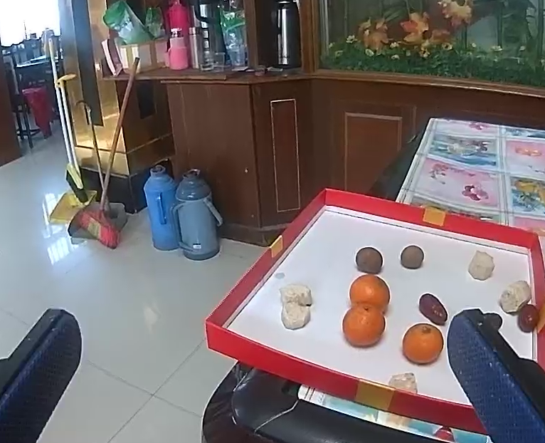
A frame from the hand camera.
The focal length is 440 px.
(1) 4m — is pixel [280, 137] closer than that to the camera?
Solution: yes
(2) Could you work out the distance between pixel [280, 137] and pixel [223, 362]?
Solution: 0.89m
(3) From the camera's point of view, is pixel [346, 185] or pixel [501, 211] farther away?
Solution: pixel [346, 185]
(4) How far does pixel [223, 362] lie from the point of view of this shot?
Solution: 1.33m
